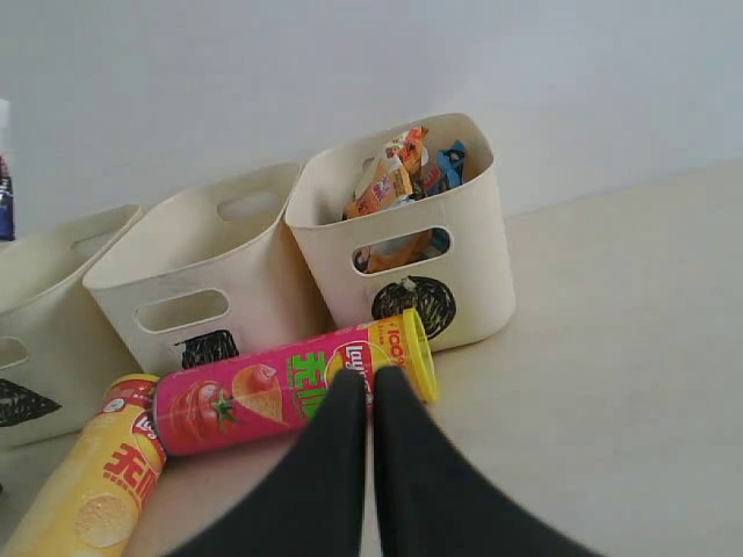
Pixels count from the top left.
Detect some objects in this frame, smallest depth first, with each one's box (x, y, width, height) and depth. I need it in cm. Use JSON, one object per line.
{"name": "yellow chips canister", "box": [0, 374, 166, 183], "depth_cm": 36.8}
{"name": "white plastic basket", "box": [84, 164, 243, 211], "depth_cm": 44.4}
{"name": "white plastic basket", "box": [286, 114, 229, 236], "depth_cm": 45.9}
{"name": "orange snack bag", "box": [355, 230, 78, 44], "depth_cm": 49.3}
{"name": "white plastic basket", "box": [0, 205, 143, 242], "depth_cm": 50.3}
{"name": "orange snack bag", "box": [344, 162, 69, 57], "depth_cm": 52.1}
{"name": "blue snack bag", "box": [425, 140, 42, 56], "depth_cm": 57.9}

